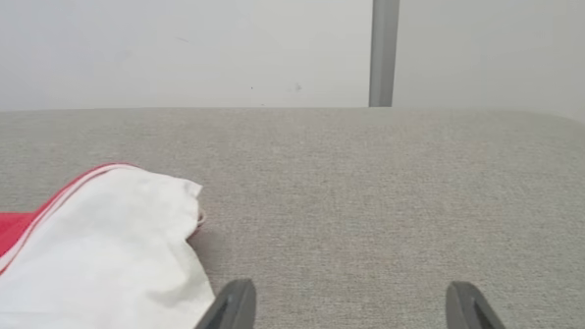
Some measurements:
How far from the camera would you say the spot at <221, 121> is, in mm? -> About 433mm.
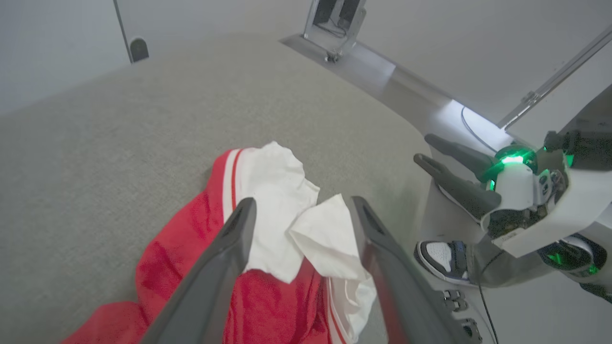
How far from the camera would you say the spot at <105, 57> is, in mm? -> About 438mm.
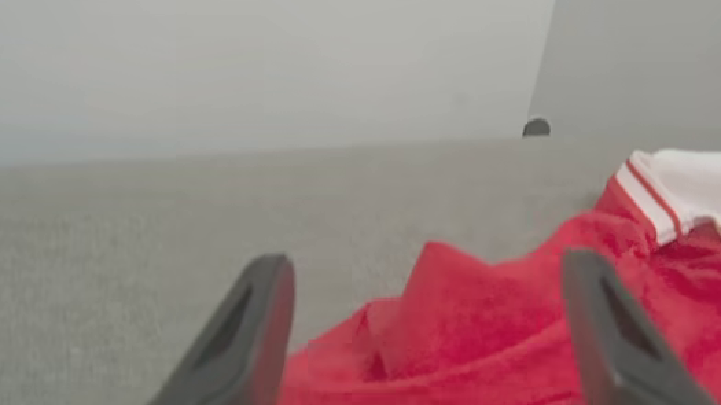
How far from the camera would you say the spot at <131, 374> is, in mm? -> About 257mm.
